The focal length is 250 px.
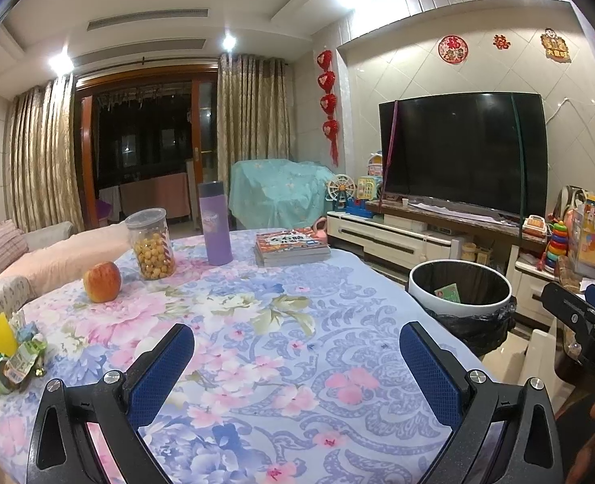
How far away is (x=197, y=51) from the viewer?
77.24 inches

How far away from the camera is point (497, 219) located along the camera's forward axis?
1071mm

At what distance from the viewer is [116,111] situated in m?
2.444

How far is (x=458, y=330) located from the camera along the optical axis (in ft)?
0.903

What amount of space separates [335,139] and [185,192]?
254.2 centimetres

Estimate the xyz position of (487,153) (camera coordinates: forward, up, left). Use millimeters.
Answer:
(1037, 512, -1070)

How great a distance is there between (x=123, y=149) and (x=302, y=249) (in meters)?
3.621

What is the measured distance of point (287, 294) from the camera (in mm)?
410

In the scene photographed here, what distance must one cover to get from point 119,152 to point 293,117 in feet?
8.260

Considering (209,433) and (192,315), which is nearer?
(209,433)

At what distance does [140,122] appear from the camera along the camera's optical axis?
2.726 m

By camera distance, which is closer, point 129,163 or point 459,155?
point 459,155

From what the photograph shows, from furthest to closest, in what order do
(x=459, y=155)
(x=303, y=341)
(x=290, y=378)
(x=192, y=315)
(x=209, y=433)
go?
(x=459, y=155) > (x=192, y=315) > (x=303, y=341) > (x=290, y=378) > (x=209, y=433)

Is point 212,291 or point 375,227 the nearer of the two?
point 212,291

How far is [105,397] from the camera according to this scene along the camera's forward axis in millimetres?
46

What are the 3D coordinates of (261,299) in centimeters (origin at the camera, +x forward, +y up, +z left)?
(39.7, -9.4, 5.9)

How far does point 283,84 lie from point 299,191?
5.452ft

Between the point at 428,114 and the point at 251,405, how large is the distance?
1.724 metres

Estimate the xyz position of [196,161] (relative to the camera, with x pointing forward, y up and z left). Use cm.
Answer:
(260.0, 93.6, 116.0)

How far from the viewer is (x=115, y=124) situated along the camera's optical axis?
2.520 meters

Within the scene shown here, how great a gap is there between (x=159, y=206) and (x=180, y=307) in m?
3.699

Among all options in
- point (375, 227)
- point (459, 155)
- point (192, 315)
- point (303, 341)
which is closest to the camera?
point (303, 341)

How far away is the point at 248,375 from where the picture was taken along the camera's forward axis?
241 mm
